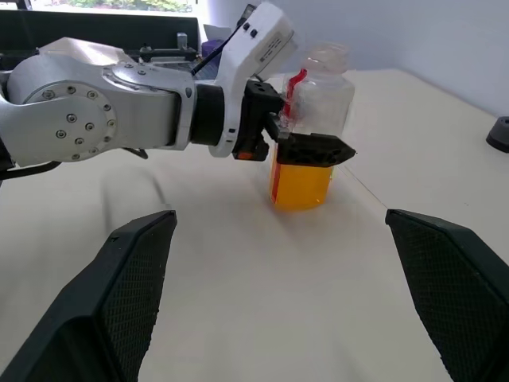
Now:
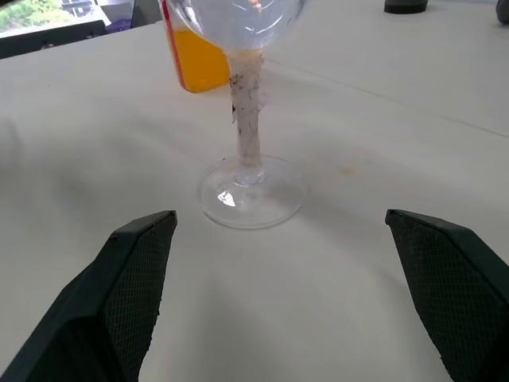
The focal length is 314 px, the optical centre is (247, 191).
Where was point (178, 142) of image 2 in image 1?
[255, 268]
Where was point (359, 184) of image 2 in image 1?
out of view
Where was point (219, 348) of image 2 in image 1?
out of view
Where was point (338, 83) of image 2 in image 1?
hidden
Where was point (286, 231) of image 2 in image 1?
out of view
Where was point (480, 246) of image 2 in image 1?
on the gripper
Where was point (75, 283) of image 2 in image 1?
on the gripper
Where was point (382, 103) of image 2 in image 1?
hidden
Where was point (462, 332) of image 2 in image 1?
on the gripper
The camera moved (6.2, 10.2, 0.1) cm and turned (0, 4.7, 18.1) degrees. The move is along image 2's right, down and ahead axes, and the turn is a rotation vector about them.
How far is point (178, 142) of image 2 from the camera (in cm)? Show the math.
Match in image 1: (255, 268)
Lens distortion: small
Corrected for the turn = (255, 268) rotated by (0, -4.7, -18.1) degrees = (253, 266)
Disparity in y = 266 − 142 = 124 px
Pixels from centre = 266 − 191 = 75 px
Depth = (focal length × move down − pixels from centre × move ahead) ÷ disparity = (314 × 10.2 − 75 × 0.1) ÷ 124 = (3202.8 − 7.5) ÷ 124 = 3195.3 ÷ 124 = 25.8 cm
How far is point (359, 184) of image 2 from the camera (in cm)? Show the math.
Match in image 1: out of view, so can't triangulate
Estimated depth ≈ 19.6 cm
